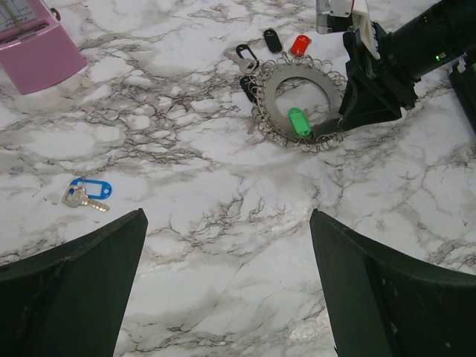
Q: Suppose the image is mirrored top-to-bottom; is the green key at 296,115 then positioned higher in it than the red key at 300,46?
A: yes
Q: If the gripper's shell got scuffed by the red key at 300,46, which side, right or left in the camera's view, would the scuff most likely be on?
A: right
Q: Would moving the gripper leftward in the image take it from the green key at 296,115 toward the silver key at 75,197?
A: yes
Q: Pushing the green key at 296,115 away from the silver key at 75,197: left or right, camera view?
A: right
